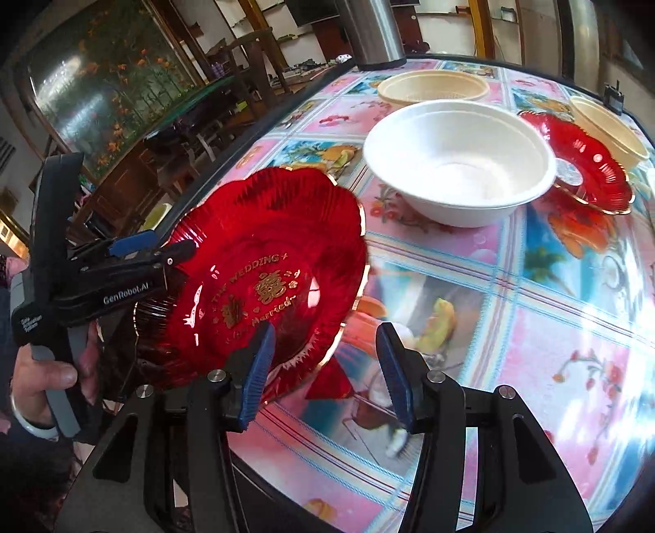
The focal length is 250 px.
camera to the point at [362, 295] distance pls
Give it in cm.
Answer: 16.8 centimeters
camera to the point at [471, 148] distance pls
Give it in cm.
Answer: 19.4 centimeters
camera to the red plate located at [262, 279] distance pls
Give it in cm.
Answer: 20.3 centimeters
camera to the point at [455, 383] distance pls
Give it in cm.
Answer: 6.8 centimeters
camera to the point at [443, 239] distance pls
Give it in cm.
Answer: 17.0 centimeters
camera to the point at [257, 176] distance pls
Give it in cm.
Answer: 21.0 centimeters
